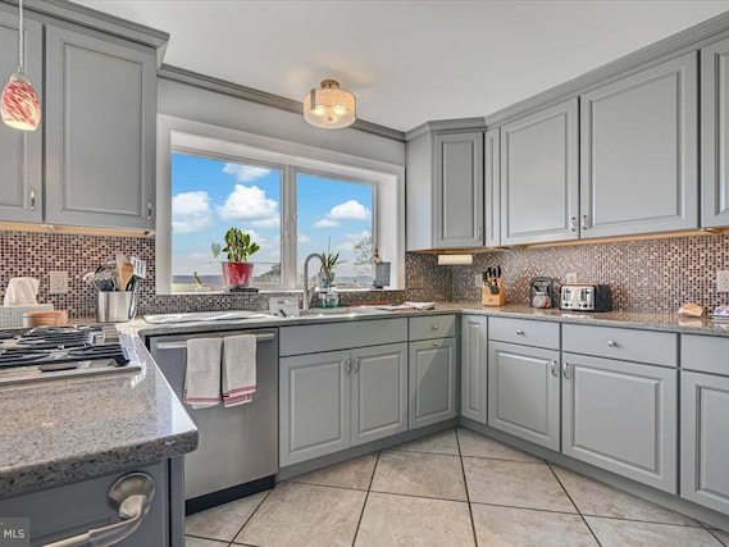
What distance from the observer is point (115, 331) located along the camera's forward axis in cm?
149

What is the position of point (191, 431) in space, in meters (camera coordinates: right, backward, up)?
(-0.25, -0.57, -0.23)

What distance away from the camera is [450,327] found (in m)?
2.83

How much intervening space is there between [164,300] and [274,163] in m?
1.25

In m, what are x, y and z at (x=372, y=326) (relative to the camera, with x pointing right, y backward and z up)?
(0.04, -2.45, -0.32)

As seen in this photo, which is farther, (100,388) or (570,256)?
(570,256)

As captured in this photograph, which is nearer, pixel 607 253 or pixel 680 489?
pixel 680 489

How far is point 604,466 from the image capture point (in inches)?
83.2

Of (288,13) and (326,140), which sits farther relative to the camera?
(326,140)

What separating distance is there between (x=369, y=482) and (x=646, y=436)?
1.39 meters

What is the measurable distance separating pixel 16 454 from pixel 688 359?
2.33 meters

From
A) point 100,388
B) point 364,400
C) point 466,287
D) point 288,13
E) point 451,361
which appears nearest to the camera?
point 100,388

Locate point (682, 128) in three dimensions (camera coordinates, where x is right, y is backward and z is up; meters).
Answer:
(1.63, -2.10, 0.74)

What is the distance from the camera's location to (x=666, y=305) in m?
2.42

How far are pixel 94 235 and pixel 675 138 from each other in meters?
3.11

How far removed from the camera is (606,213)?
7.89ft

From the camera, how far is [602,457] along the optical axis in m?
2.12

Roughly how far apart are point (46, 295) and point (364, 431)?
1.87 m

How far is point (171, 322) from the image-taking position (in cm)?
191

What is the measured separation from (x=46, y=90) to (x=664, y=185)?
307cm

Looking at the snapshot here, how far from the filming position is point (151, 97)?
1965 mm

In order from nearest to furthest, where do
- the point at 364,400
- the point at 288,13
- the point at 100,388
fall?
the point at 100,388 < the point at 288,13 < the point at 364,400

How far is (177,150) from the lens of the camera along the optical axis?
2528mm
